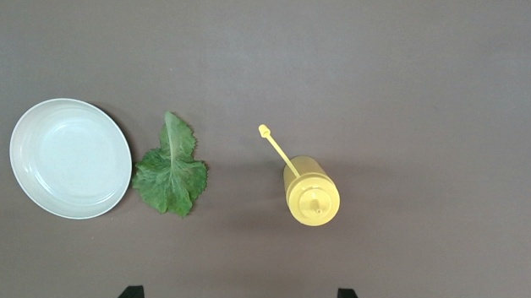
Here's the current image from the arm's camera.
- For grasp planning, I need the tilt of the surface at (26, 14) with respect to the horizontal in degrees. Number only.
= 0
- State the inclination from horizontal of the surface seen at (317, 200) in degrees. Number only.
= 7
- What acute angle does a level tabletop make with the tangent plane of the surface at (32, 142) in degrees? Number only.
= 23
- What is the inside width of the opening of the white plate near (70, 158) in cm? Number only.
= 18.6
